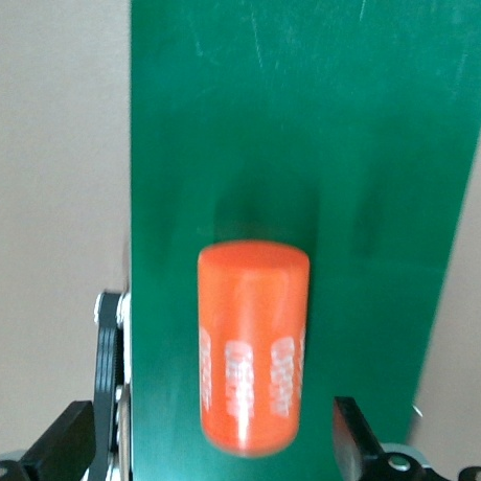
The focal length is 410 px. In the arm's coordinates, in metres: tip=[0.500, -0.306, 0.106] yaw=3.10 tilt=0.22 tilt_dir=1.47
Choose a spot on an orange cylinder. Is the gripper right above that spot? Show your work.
Orange cylinder: pixel (252, 344)
Where the gripper would land: (217, 401)
Error right in the picture: about 0.015 m
Error up in the picture: about 0.028 m
Picture right, in the arm's axes = (cos(yaw), sin(yaw)) = (cos(3.10), sin(3.10)) = (-0.999, 0.042)
Picture up, in the arm's axes = (-sin(yaw), cos(yaw)) = (-0.042, -0.999)
Move = error right * picture right + error up * picture up = 0.015 * (-0.999, 0.042) + 0.028 * (-0.042, -0.999) = (-0.016, -0.027) m
Goal = tip + move = (0.500, -0.306) + (-0.016, -0.027) = (0.484, -0.333) m
Length of the move = sqrt((-0.016)^2 + (-0.027)^2) = 0.031 m
Lined up (within 0.02 m)? 0.031 >= 0.02, so no
